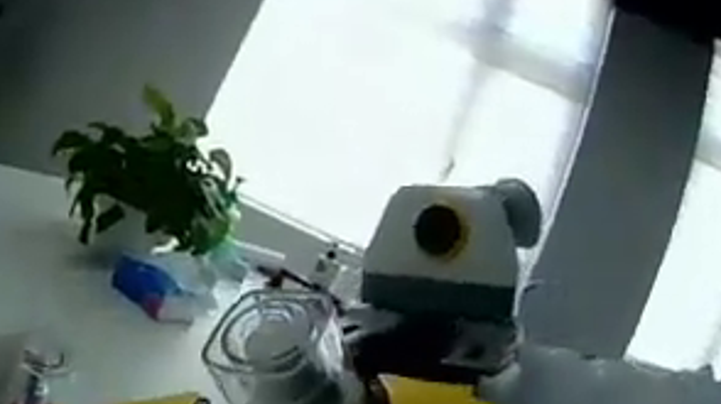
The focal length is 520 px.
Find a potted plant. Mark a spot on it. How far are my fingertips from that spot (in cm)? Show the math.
Where the fingertips would meet: pixel (278, 345), depth ≈ 12.4 cm
Potted plant: pixel (150, 184), depth ≈ 98.6 cm
Forward = object depth - fingertip depth = 98.6 - 12.4 = 86.2 cm
Right of the fingertips ≈ -26.6 cm
Down from the fingertips ≈ 2.5 cm
Straight-line distance = √(forward² + right² + down²) = √(86.2² + (-26.6)² + 2.5²) = 90.2 cm
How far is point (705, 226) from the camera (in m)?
2.039
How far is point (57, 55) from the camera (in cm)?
291.4
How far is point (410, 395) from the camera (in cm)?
9.8
